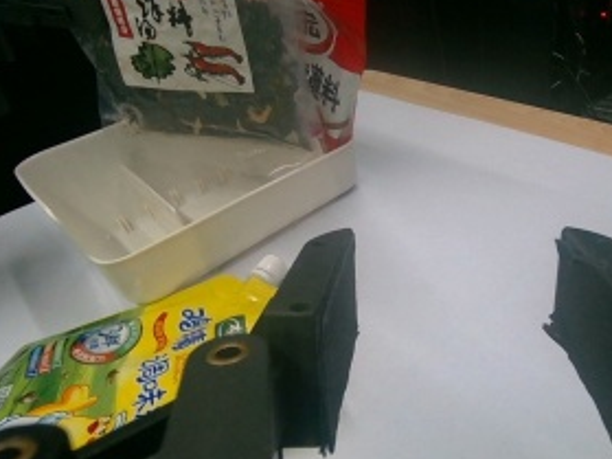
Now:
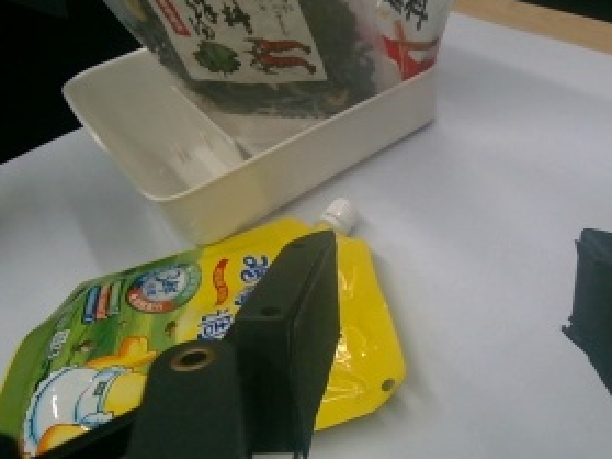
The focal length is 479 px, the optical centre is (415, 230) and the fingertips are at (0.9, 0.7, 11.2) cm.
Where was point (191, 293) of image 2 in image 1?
[132, 344]
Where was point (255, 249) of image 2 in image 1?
[193, 303]
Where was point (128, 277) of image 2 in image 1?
[71, 336]
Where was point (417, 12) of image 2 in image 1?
[331, 98]
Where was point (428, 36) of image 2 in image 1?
[342, 117]
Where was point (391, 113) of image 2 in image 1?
[315, 181]
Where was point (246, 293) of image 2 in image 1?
[183, 339]
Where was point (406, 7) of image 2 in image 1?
[322, 95]
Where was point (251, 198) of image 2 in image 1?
[190, 259]
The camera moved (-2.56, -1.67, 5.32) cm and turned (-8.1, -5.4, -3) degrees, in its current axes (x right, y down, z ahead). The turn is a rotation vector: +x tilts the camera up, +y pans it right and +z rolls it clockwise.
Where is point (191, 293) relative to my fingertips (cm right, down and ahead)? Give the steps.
Same point in image 1: (132, 344)
Lens distortion: small
Without the rotation = (132, 344) rotated by (8.1, 5.4, 3) degrees = (191, 258)
Parallax in y = 258 − 293 = -35 px
Pixels from centre = 258 − 230 = 28 px
Depth = (focal length × move down − pixels from centre × move ahead) / parallax = (479 × (-1.67) − 28 × 5.32) / (-35) = (-799.93 − 148.96) / (-35) = -948.89 / (-35) = 27.1 cm
Right of the camera = (x − centre x) × depth / focal length = (191 − 415) × 27.1 / 479 = -12.7 cm
Down from the camera = (y − centre y) × depth / focal length = (293 − 230) × 27.1 / 479 = 3.6 cm
Offset = (right, down, depth) − fingertips = (-12.7, 3.6, 27.1) − (0.9, 0.7, 11.2) = (-13.6, 2.9, 15.9) cm
Would the fingertips close on that exact spot? no
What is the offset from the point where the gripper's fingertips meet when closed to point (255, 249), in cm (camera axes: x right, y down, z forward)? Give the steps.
Same point in image 1: (193, 303)
Lens distortion: small
Without the rotation = (193, 303) rotated by (8.1, 5.4, 3) degrees = (246, 223)
Parallax in y = 223 − 249 = -26 px
Pixels from centre = 223 − 230 = -7 px
Depth = (focal length × move down − pixels from centre × move ahead) / parallax = (479 × (-1.67) − (-7) × 5.32) / (-26) = (-799.93 − (-37.24)) / (-26) = -762.69 / (-26) = 29.3 cm
Right of the camera = (x − centre x) × depth / focal length = (255 − 415) × 29.3 / 479 = -9.8 cm
Down from the camera = (y − centre y) × depth / focal length = (249 − 230) × 29.3 / 479 = 1.2 cm
Offset = (right, down, depth) − fingertips = (-9.8, 1.2, 29.3) − (0.9, 0.7, 11.2) = (-10.7, 0.5, 18.1) cm
Would the fingertips close on that exact spot? no
